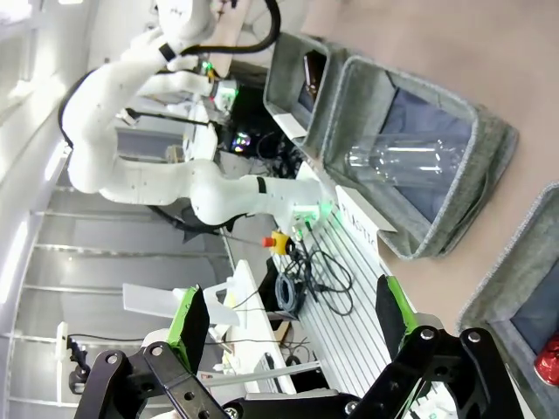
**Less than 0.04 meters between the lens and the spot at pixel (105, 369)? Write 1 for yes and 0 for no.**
0

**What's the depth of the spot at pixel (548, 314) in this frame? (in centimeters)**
27.0 centimeters.

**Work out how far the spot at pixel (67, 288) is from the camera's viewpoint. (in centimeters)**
274.1 centimeters.

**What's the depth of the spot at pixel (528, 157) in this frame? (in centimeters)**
31.1 centimeters.

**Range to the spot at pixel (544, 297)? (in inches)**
10.9 inches.

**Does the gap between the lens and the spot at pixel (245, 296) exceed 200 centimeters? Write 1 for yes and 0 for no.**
0

